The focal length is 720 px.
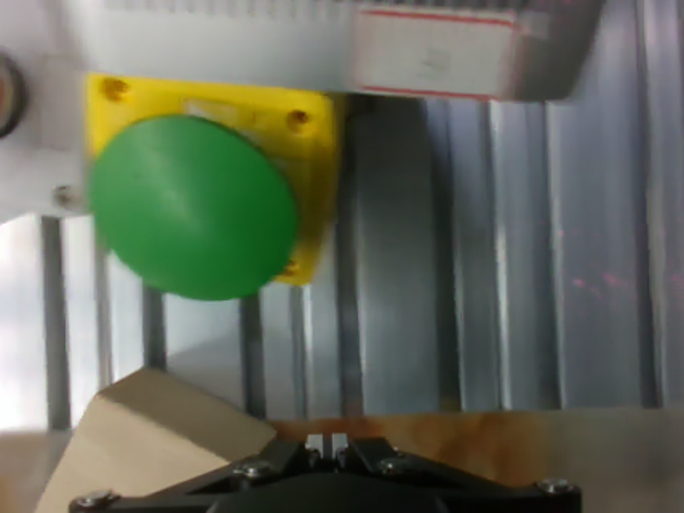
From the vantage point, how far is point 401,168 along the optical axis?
0.292m

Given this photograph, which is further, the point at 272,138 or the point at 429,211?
the point at 429,211

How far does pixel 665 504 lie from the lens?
290 mm

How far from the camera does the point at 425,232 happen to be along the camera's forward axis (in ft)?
0.958

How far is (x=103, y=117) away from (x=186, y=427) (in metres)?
0.107

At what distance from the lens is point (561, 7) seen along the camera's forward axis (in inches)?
4.13

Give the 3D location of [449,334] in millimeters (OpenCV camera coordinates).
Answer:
(44, 32, 293)

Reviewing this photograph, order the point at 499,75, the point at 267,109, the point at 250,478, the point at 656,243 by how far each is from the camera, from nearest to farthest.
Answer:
the point at 499,75
the point at 250,478
the point at 267,109
the point at 656,243

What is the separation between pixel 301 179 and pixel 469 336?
117mm

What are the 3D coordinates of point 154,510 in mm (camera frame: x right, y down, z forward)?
(-30, 40, 114)

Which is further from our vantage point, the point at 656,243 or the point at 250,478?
the point at 656,243

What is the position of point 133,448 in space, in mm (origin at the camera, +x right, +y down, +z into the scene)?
(-68, 63, 237)

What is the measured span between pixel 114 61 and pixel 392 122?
192mm

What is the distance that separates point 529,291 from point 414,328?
0.159 ft

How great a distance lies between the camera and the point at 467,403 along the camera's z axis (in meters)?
0.293

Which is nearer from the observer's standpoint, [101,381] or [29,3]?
[29,3]

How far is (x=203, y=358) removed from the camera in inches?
11.62

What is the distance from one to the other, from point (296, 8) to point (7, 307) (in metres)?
0.239

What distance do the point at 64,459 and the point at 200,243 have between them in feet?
0.312

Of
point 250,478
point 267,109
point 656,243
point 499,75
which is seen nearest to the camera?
point 499,75

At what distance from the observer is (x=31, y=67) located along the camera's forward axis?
219 millimetres

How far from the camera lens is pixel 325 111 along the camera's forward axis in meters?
0.201

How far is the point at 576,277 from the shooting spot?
0.954 ft
